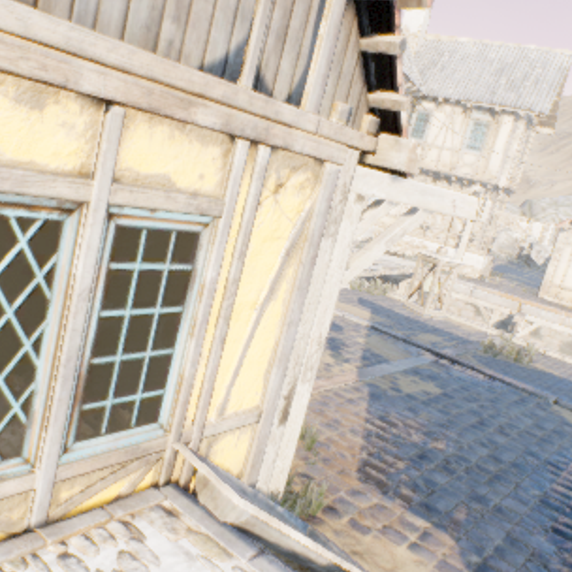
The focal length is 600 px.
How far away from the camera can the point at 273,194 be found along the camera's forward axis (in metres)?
3.69

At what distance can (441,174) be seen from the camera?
2647 centimetres

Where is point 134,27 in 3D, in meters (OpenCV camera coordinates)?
(-0.67, -1.13, 2.59)

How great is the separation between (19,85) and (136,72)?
0.54m

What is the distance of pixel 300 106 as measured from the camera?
3654 mm

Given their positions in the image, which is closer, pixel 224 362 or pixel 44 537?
pixel 44 537

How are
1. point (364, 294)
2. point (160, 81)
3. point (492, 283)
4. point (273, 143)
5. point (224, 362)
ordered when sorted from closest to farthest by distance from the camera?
point (160, 81) → point (273, 143) → point (224, 362) → point (364, 294) → point (492, 283)

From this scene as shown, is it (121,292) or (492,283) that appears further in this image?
(492,283)

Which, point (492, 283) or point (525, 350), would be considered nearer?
point (525, 350)

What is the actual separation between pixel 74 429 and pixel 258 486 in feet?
6.72

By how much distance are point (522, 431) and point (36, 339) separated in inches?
301

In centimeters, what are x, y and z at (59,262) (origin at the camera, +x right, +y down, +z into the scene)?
(-102, -11, 264)

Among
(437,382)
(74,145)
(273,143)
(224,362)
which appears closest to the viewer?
(74,145)

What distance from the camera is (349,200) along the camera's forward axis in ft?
14.4

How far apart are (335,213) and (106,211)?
199cm

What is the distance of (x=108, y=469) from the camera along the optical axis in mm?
3306

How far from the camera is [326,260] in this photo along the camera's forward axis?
441cm

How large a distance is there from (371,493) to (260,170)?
12.0 feet

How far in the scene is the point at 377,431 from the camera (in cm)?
729

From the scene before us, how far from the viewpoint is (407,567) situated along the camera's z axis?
15.8ft

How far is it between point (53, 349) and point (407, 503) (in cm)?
417

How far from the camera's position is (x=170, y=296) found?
128 inches

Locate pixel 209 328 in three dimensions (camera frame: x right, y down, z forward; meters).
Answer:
(-0.47, 0.25, 3.61)
